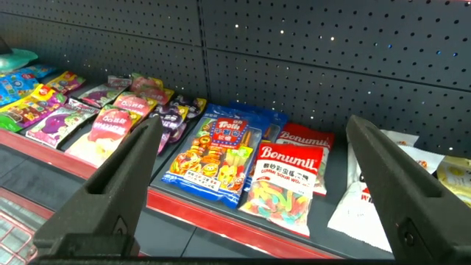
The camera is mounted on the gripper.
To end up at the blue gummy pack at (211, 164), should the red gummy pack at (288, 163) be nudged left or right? left
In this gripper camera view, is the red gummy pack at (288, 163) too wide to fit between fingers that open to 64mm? yes
